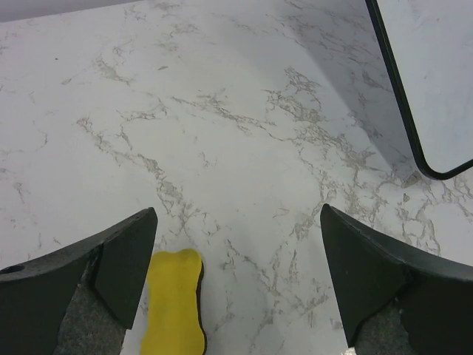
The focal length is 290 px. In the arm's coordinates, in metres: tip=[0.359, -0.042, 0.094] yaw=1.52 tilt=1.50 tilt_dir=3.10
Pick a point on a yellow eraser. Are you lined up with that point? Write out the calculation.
Yellow eraser: at (174, 332)
Going straight down, the gripper lands at: (241, 267)
Gap right in the image ~ -0.040 m
Gap up in the image ~ -0.046 m
Image right, in the arm's axes = (cos(yaw), sin(yaw)) = (cos(1.52), sin(1.52)) = (0.051, 0.999)
Image up, in the arm's axes = (-sin(yaw), cos(yaw)) = (-0.999, 0.051)
Move = gap right * image right + gap up * image up = -0.040 * (0.051, 0.999) + (-0.046) * (-0.999, 0.051) = (0.044, -0.042) m
Goal = tip + move = (0.359, -0.042) + (0.044, -0.042) = (0.403, -0.084) m
Length of the move = sqrt(0.044**2 + (-0.042)**2) = 0.061 m
Lined up (within 0.02 m)? 0.061 >= 0.02, so no
